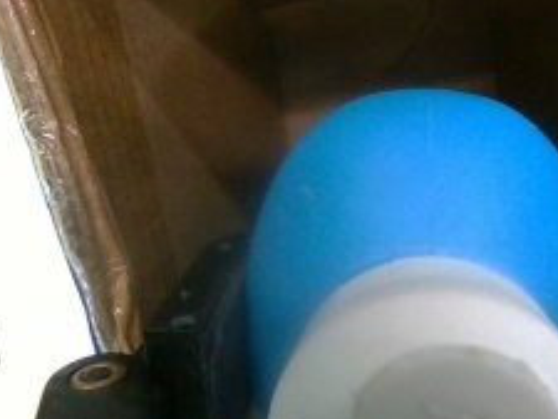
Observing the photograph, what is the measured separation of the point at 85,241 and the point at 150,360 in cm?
2.1

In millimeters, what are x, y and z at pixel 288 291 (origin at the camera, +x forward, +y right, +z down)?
(76, 2, 12)

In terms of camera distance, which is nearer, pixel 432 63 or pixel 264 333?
pixel 264 333

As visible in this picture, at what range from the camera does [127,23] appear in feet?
0.331

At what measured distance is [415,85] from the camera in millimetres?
216

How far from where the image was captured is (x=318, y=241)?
0.074m

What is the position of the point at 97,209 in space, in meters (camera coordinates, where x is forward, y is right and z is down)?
(0.082, -0.026, 0.000)

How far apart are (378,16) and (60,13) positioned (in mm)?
156

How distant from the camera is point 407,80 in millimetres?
216

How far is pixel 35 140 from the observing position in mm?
77

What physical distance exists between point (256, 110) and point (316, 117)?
0.050 m

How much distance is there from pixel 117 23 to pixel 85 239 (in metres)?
0.039

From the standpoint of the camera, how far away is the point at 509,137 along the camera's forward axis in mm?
75

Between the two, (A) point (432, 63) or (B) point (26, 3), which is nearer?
(B) point (26, 3)

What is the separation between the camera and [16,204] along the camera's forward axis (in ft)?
0.931

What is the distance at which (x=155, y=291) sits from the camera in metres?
0.078

